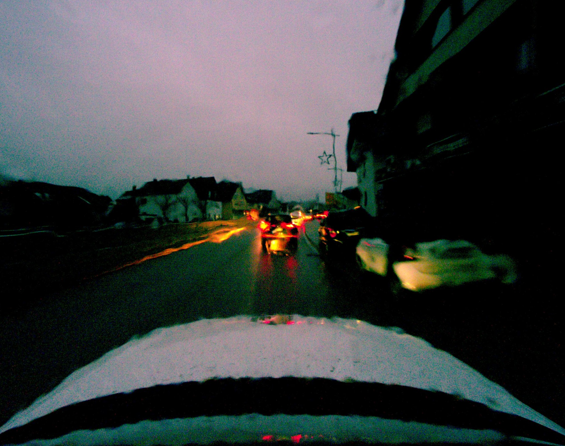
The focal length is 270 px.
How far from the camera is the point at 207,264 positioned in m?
8.46

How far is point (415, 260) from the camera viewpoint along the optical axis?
4.28 m

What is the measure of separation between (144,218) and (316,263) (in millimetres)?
48885

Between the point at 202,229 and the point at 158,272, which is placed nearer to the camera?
the point at 158,272

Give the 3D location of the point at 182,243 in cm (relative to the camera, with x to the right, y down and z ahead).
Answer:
(-559, 110, 1458)

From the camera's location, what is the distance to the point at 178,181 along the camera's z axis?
56.4m

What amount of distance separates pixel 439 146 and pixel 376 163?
13.8 m

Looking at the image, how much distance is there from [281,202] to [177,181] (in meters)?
50.8

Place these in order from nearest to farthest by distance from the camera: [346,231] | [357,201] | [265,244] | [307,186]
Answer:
[346,231] → [265,244] → [357,201] → [307,186]

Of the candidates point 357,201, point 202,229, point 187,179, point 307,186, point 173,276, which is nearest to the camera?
point 173,276

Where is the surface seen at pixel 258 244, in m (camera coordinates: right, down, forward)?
(-1.18, 1.00, 12.73)

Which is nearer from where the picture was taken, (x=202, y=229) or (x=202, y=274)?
(x=202, y=274)

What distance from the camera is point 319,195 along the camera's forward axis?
3587cm

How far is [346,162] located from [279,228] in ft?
80.6

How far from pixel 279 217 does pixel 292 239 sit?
119 cm

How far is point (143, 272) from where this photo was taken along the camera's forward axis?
284 inches

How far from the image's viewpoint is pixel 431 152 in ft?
29.7

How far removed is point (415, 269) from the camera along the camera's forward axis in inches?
168

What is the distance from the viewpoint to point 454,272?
4185 millimetres

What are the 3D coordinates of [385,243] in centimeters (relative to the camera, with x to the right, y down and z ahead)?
(181, 35, 482)

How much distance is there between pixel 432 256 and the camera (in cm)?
426

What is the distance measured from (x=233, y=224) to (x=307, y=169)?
13.4 meters

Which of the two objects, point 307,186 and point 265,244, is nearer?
point 265,244
